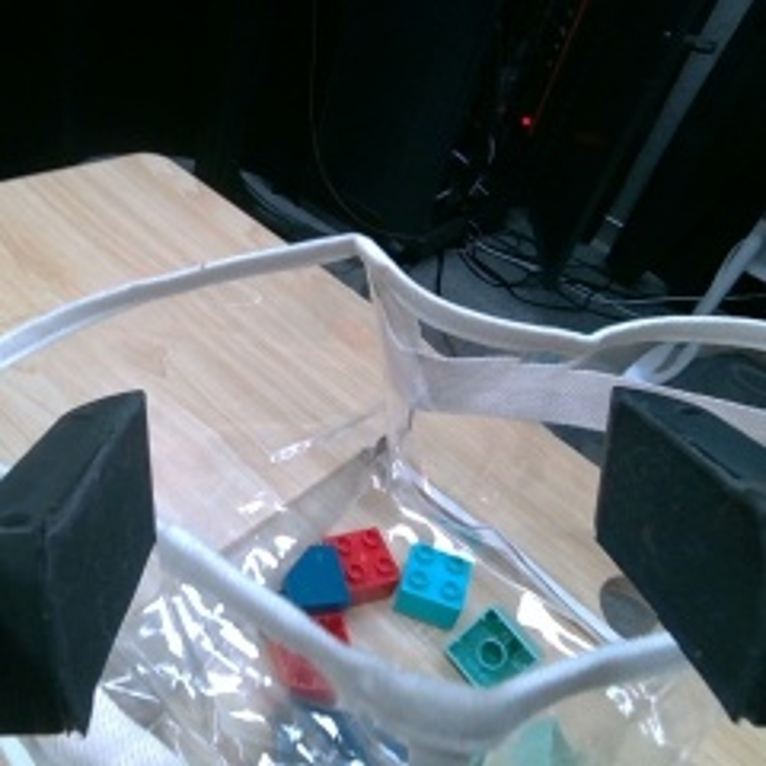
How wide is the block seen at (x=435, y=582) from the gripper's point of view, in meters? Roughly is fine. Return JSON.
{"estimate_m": 0.03}
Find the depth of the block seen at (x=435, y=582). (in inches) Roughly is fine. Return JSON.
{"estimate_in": 13}
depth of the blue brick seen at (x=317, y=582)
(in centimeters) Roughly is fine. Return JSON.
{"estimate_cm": 32}
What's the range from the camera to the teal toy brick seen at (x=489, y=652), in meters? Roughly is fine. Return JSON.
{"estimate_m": 0.33}
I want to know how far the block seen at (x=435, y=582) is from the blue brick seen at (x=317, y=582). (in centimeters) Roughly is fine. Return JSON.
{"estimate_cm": 6}
